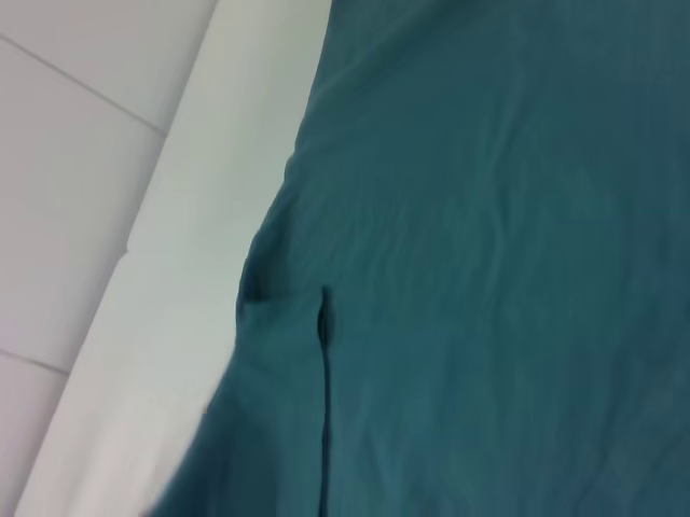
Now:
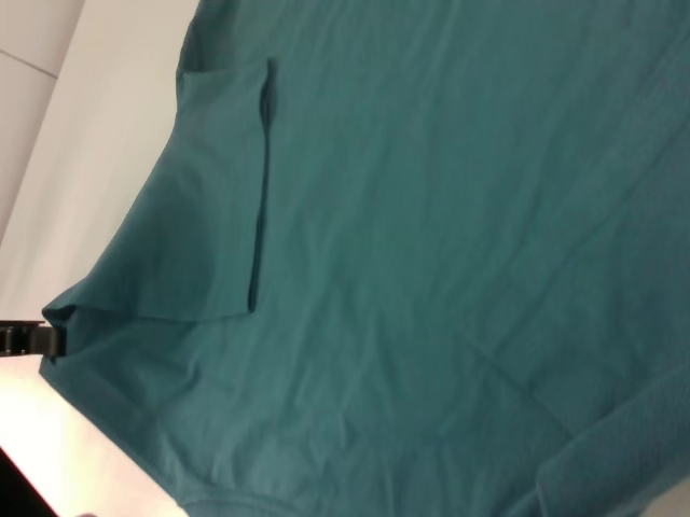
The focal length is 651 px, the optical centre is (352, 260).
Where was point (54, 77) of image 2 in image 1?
[66, 372]
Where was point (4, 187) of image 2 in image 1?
[8, 491]
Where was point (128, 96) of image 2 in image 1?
[141, 414]
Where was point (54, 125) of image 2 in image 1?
[63, 427]
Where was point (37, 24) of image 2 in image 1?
[52, 325]
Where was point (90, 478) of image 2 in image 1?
out of view
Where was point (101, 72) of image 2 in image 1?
[114, 380]
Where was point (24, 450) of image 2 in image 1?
out of view
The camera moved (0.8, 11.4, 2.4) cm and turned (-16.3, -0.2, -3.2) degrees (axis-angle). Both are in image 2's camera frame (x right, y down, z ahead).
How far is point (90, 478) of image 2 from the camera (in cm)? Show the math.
In image 1: out of view, so can't triangulate
Estimated depth ≈ 49.7 cm
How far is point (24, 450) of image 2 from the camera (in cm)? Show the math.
In image 1: out of view, so can't triangulate
Estimated depth ≈ 60.0 cm
